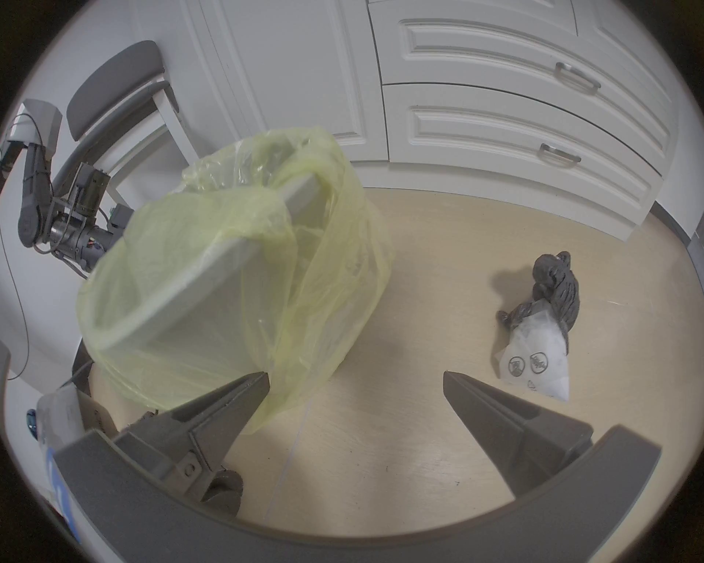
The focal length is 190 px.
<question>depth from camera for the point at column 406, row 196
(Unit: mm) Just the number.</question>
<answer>463</answer>
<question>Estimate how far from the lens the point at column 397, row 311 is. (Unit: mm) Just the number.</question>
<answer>288</answer>
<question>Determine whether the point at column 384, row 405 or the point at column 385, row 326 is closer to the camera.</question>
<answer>point at column 384, row 405</answer>
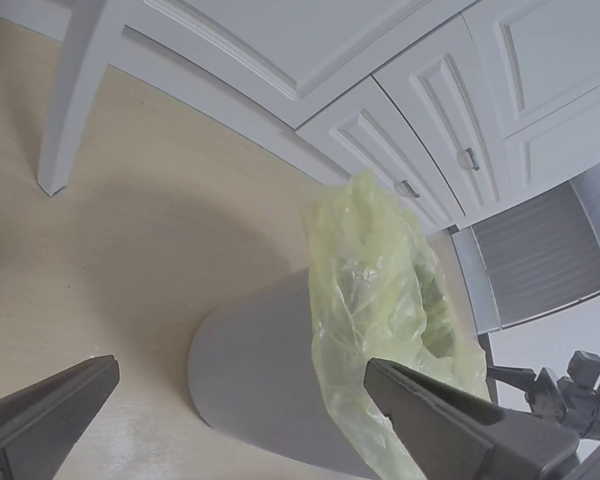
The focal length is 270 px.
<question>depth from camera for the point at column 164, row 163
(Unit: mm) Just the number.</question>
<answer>356</answer>
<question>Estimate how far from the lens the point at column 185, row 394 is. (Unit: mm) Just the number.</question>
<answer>269</answer>
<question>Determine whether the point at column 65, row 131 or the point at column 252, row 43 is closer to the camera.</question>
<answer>point at column 65, row 131</answer>
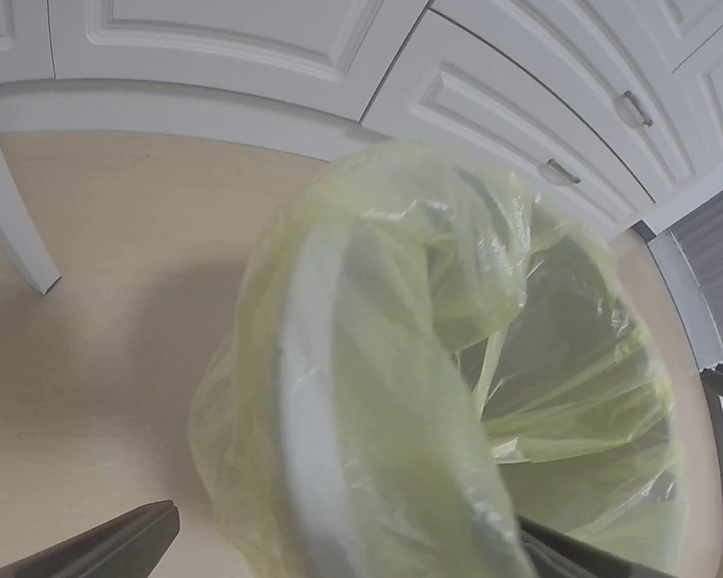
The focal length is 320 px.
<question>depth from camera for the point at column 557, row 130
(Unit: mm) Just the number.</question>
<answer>487</answer>
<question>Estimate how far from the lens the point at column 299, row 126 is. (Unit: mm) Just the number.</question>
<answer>444</answer>
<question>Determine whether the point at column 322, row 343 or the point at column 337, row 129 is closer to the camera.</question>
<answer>point at column 322, row 343</answer>
